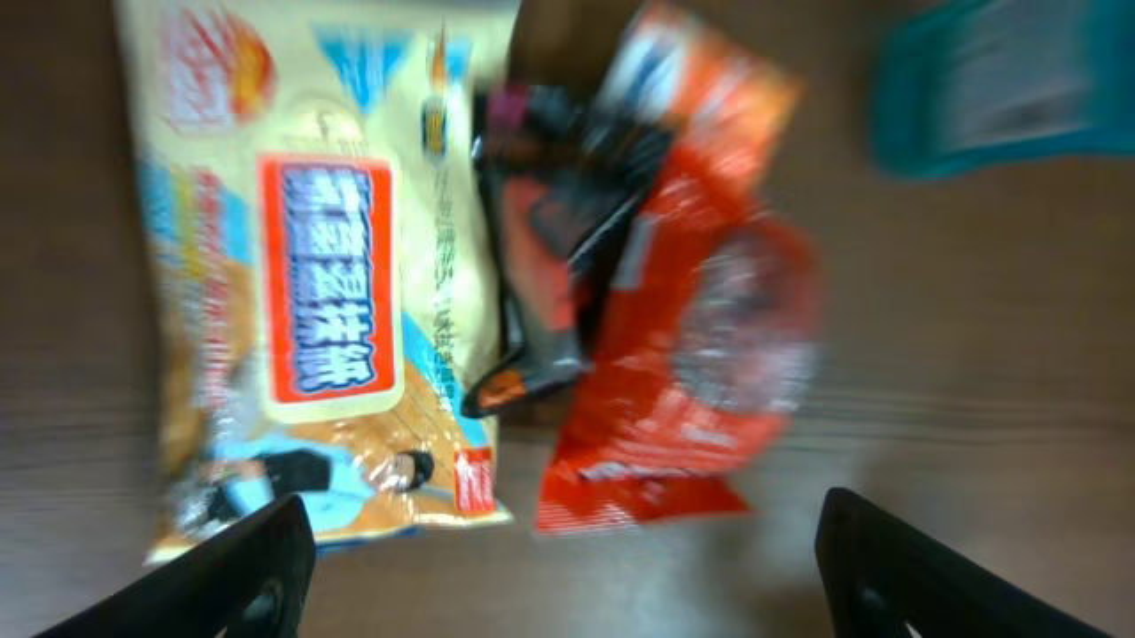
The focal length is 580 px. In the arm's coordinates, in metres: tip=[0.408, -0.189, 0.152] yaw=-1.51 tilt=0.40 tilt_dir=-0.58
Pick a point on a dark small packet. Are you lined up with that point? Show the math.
Dark small packet: at (570, 160)
Spot straight below the gripper: (479, 354)
Offset right in the picture: about 0.036 m
Offset up in the picture: about 0.078 m
Picture right, in the arm's axes = (cos(yaw), sin(yaw)) = (cos(-1.51), sin(-1.51)) = (0.061, -0.998)
Picture up, in the arm's axes = (-sin(yaw), cos(yaw)) = (0.998, 0.061)
Move = offset right * picture right + offset up * picture up = 0.036 * (0.061, -0.998) + 0.078 * (0.998, 0.061) = (0.080, -0.031) m
Target = tip + move = (0.408, -0.189) + (0.080, -0.031) = (0.488, -0.220) m
Distance to move = sqrt(0.080^2 + (-0.031)^2) = 0.086 m
Lined up (within 0.02 m)? 0.086 >= 0.02, so no
